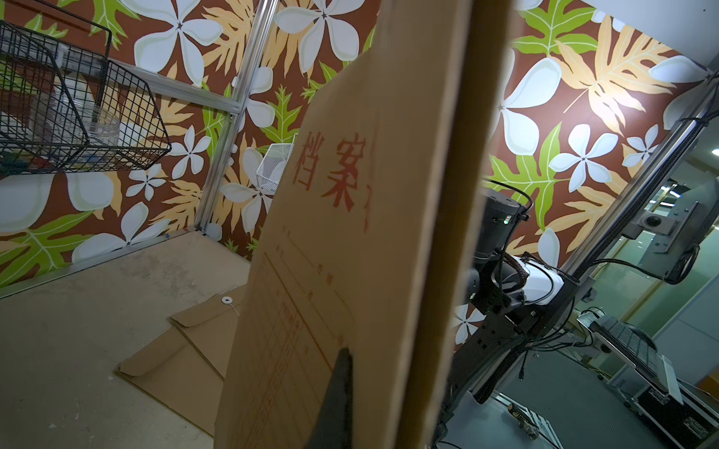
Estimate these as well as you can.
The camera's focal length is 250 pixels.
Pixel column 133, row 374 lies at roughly 41 centimeters from the camera.
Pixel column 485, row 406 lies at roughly 75 centimeters from the camera.
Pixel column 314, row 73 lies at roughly 70 centimeters from the camera.
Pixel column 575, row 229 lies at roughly 65 centimeters from the camera.
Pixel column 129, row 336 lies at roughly 46 centimeters from the camera.
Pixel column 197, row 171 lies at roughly 76 centimeters from the camera.
